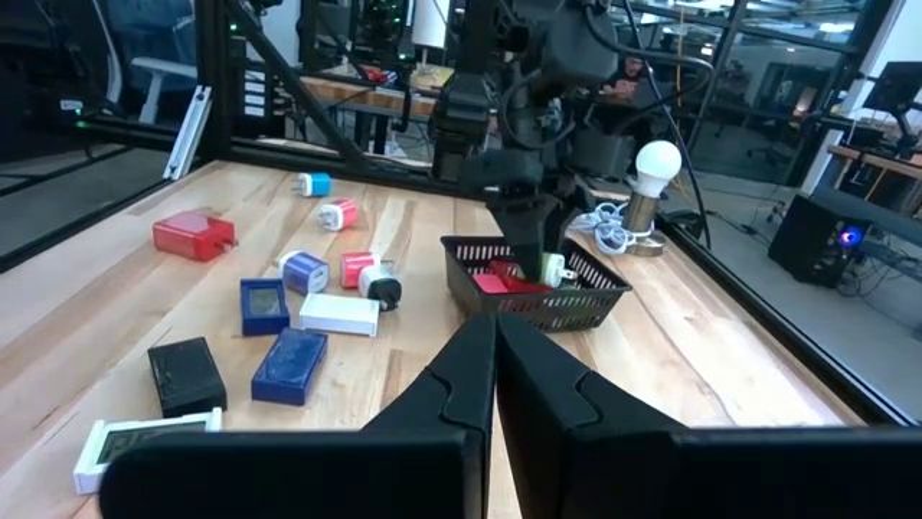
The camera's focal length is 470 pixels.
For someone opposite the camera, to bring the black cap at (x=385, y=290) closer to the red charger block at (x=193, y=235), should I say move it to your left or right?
right
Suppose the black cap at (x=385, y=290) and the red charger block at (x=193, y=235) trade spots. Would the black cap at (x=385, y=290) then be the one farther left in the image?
yes
